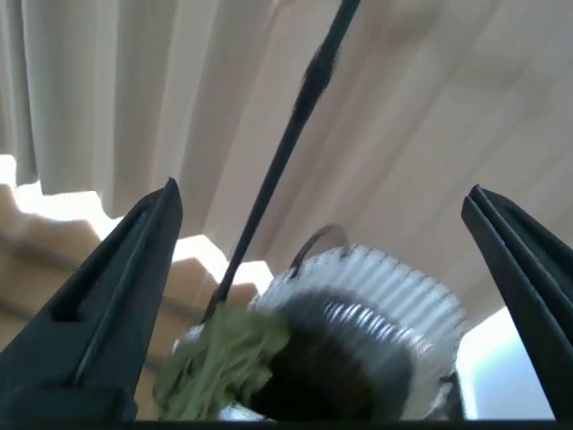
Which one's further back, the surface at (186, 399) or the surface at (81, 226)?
The surface at (81, 226)
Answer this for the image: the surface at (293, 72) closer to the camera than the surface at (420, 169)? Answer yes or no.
Yes
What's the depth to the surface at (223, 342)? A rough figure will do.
Approximately 0.54 m
